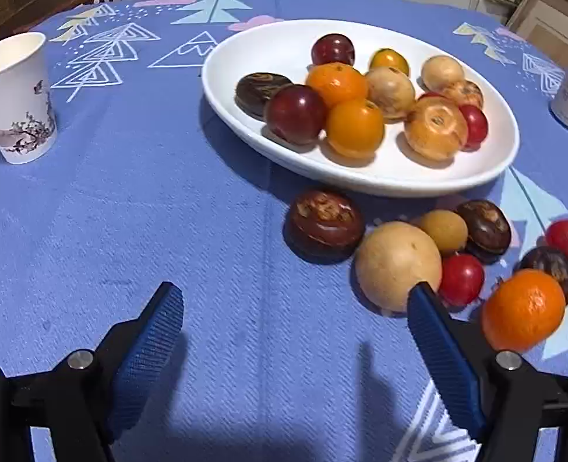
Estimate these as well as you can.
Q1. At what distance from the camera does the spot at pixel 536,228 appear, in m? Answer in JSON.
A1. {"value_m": 0.215}

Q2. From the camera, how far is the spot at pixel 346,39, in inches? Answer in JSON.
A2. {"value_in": 11.0}

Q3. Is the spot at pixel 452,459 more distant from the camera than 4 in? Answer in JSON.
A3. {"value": true}

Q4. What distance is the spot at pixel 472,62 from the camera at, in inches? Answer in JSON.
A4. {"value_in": 15.2}

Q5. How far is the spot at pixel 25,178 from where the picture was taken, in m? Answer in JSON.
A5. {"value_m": 0.208}

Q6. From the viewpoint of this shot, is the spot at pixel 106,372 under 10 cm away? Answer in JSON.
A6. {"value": true}

